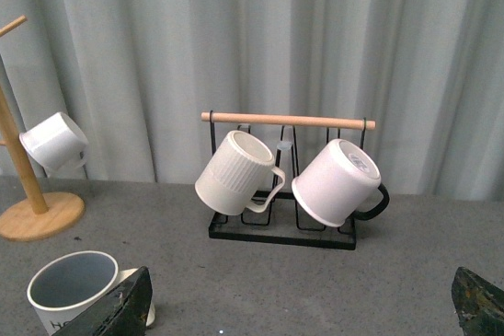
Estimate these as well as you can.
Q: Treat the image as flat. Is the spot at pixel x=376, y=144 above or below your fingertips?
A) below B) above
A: B
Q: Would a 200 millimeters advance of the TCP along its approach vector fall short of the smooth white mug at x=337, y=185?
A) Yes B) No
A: A
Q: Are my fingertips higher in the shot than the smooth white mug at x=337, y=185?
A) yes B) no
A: B
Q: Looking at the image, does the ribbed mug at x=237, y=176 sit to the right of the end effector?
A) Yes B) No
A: B
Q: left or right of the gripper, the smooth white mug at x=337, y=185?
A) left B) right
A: B
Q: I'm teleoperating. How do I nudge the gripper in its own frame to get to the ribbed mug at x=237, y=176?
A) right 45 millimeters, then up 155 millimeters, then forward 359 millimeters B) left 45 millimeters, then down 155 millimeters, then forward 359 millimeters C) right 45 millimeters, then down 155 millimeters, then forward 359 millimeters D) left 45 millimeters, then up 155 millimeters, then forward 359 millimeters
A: B
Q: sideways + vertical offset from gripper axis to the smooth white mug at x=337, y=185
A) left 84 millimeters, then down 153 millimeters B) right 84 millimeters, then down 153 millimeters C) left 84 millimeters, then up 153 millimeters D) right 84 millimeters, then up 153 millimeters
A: B
